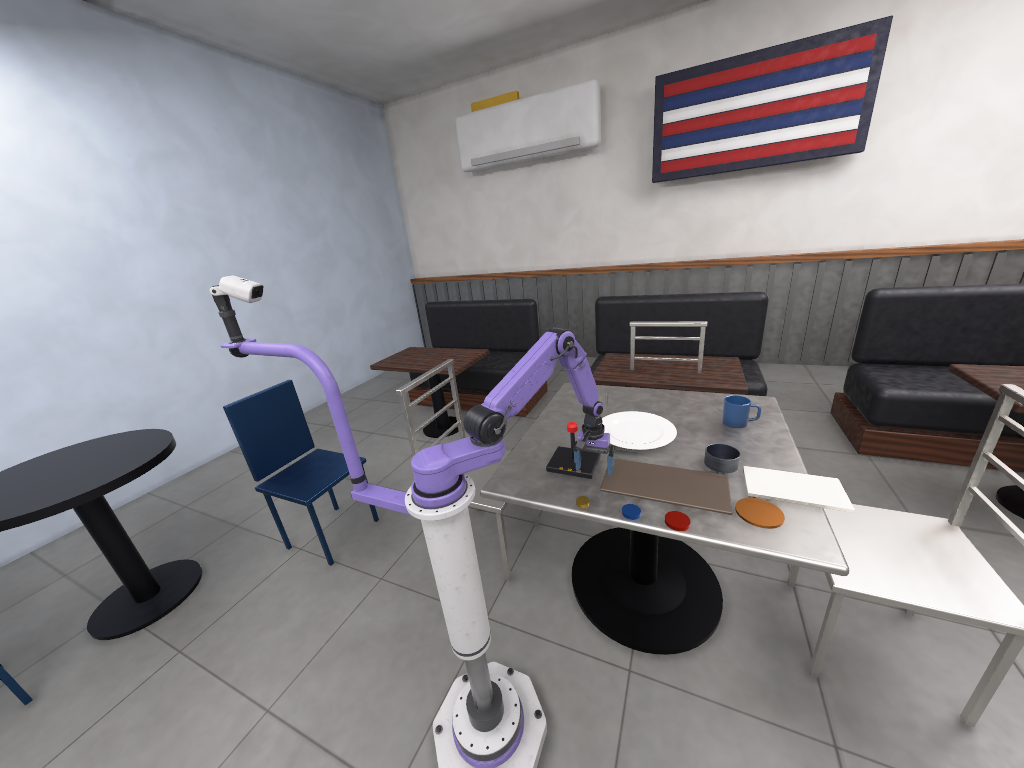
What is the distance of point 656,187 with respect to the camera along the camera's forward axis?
12.521 feet

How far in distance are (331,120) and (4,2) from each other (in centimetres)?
223.7

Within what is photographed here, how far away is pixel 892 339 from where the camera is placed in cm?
247.1

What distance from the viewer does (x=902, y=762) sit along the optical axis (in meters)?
1.087

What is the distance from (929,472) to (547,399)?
2582 mm

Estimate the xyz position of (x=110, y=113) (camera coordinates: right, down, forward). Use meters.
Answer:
(-2.710, -1.826, 2.531)

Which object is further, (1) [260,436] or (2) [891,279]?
(2) [891,279]

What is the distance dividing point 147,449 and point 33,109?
91.44 inches

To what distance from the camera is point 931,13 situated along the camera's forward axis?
8.944ft

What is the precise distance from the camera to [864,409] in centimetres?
239.6

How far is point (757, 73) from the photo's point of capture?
306.3 cm

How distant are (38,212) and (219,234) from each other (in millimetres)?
995

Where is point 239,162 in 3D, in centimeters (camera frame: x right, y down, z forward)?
(-236.9, -192.6, 326.0)

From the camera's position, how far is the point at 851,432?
2506 mm

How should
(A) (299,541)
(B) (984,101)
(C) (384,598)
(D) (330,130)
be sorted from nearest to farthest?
(C) (384,598) < (A) (299,541) < (B) (984,101) < (D) (330,130)

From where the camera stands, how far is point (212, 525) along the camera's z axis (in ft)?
7.883

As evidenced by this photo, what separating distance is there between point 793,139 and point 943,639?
354.7 centimetres

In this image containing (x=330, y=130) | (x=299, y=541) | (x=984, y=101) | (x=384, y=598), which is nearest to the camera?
(x=384, y=598)

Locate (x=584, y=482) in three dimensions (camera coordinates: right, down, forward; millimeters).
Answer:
(236, 320, 1219)

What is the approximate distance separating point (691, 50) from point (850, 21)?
3.672 ft

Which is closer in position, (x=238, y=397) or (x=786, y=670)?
(x=786, y=670)

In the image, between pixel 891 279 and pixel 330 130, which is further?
pixel 330 130

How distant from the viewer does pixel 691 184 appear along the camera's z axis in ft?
12.102
